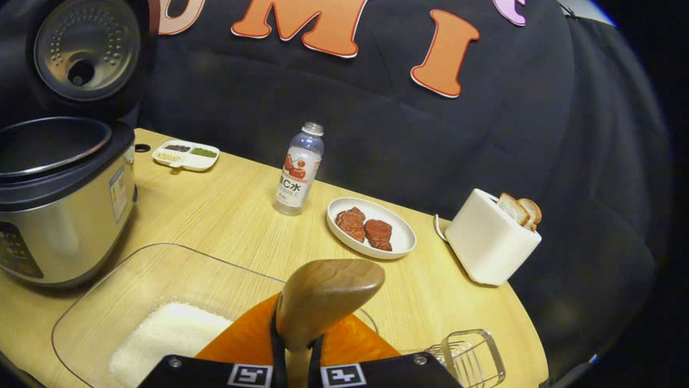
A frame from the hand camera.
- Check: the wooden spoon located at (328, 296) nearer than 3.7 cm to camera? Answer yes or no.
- No
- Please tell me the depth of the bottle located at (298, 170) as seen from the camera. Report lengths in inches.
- 17.6 in
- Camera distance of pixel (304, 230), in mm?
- 462 mm
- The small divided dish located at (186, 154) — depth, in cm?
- 53.5 cm
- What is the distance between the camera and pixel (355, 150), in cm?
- 73.5 cm
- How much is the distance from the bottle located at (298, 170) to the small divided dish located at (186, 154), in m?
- 0.331 m
